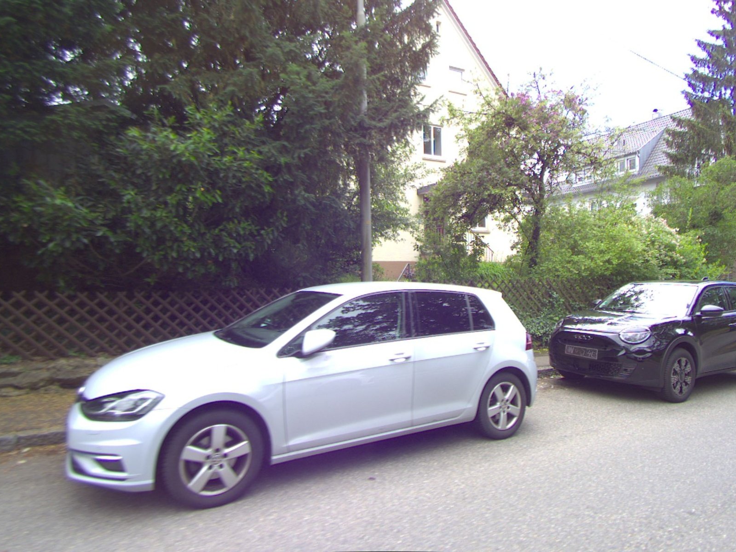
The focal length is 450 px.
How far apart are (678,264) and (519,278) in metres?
4.68

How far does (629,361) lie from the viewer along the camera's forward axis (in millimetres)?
5523

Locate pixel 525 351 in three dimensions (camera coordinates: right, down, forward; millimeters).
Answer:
(1566, 726, 4435)

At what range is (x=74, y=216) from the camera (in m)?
5.03

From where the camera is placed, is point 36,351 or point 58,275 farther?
point 58,275

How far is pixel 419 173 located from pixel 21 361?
7455 millimetres

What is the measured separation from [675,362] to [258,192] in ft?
18.9

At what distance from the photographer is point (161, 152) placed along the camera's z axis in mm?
5252

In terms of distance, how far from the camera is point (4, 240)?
20.2ft

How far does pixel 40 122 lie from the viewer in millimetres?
4841

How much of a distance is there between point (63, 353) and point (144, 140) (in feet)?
8.64

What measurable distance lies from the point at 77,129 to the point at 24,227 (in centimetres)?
123

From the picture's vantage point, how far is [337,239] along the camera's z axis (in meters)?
7.73

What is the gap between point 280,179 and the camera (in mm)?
6385

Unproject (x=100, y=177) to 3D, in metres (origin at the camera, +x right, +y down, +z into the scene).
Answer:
(-3.10, -1.09, 5.42)

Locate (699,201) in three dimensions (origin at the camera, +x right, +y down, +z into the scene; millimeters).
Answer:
(10601, -2282, 13974)

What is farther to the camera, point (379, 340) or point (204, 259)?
point (204, 259)

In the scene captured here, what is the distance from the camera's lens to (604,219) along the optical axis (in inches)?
416

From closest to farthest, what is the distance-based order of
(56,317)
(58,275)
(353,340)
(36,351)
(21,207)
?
(353,340), (21,207), (36,351), (58,275), (56,317)

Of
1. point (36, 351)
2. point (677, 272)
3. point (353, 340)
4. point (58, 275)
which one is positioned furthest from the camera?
point (677, 272)

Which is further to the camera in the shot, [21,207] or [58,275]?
[58,275]

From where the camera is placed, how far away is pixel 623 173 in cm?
1100

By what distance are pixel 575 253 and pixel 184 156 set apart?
7963 millimetres
